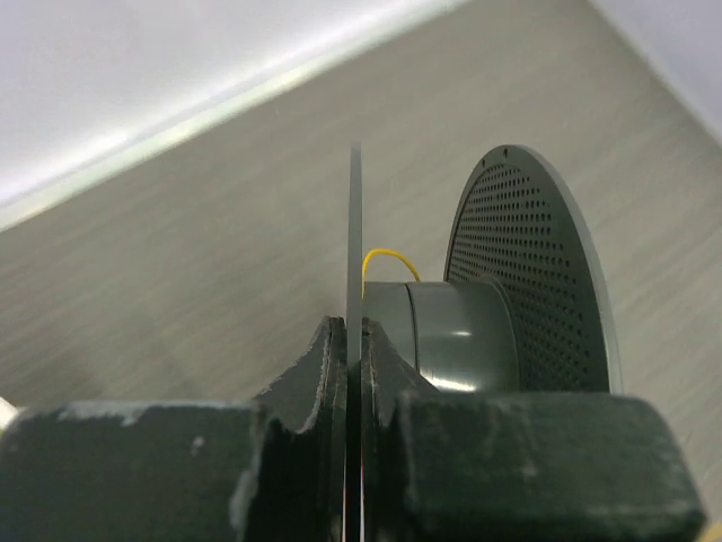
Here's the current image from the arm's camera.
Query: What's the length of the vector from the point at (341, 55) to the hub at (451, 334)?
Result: 463 millimetres
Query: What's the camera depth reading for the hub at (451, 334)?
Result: 172 millimetres
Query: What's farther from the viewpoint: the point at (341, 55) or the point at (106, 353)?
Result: the point at (341, 55)
